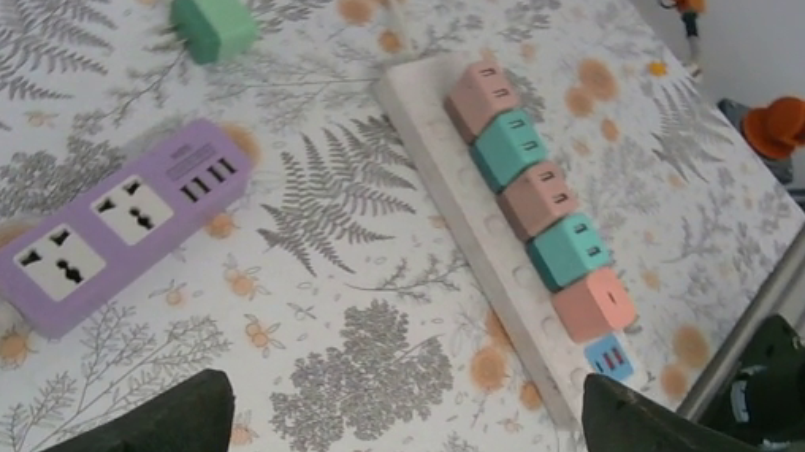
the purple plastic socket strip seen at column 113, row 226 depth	14 inches
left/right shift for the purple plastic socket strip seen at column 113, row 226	7 inches to the left
